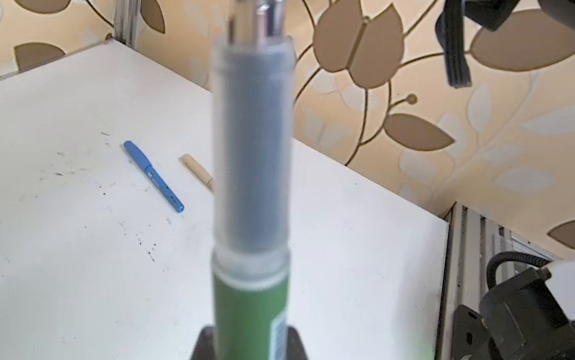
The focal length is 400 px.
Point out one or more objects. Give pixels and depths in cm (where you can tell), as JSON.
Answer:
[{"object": "blue pen", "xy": [154, 177], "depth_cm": 52.9}, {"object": "green pen", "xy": [251, 261]}]

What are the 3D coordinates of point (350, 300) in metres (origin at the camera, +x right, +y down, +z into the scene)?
(0.071, 0.129, 0.505)

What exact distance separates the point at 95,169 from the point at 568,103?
660mm

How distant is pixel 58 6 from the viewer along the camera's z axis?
643 mm

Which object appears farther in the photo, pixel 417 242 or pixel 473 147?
pixel 473 147

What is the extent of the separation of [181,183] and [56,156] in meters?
0.170

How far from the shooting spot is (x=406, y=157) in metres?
0.720

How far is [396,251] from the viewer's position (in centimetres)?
58.7

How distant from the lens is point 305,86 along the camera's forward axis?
2.396 ft

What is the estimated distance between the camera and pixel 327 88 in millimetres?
716

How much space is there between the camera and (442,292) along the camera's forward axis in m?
0.569

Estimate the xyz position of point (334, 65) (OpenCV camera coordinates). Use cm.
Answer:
(8.0, -18.9, 69.2)

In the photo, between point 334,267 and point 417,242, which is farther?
point 417,242

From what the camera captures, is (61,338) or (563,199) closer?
(61,338)

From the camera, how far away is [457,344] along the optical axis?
499mm

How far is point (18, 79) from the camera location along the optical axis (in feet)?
1.945

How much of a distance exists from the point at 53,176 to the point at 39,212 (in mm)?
58

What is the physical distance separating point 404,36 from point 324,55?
0.134 meters
